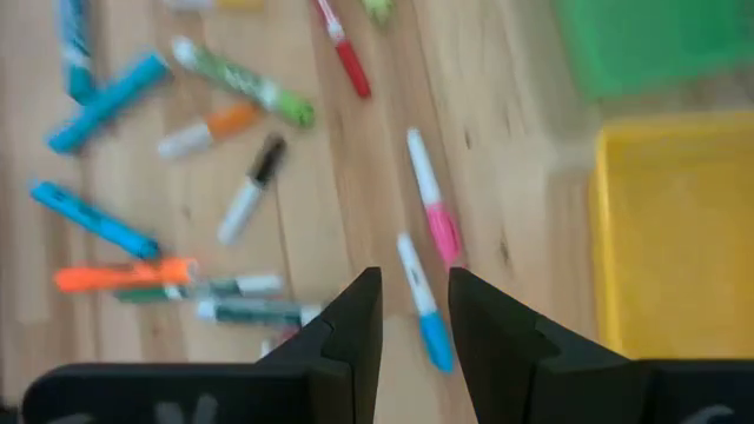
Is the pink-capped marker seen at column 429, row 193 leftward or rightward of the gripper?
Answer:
right
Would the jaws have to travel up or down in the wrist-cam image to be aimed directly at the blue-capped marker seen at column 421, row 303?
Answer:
down
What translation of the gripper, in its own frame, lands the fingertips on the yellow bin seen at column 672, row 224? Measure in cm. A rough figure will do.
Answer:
right: 16 centimeters; down: 3 centimeters; forward: 11 centimeters
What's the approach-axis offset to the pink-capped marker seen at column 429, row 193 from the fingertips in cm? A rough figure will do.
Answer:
14 centimeters
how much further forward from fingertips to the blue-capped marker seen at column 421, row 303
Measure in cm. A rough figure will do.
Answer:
11 centimeters
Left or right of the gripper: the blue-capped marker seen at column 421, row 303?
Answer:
right
